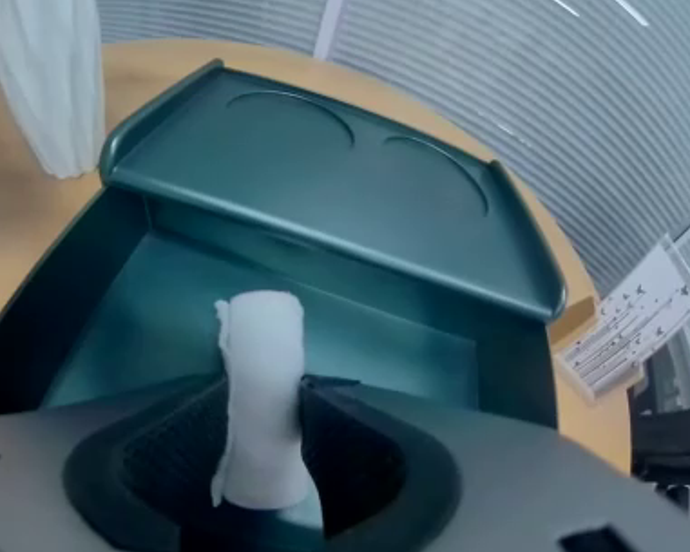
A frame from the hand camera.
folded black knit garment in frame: No
open green box (x, y): (158, 310)
the spot at pixel (415, 17) camera range: 17.6 inches
3D distance between the spot at pixel (460, 142) and the spot at pixel (149, 342): 21.7 inches
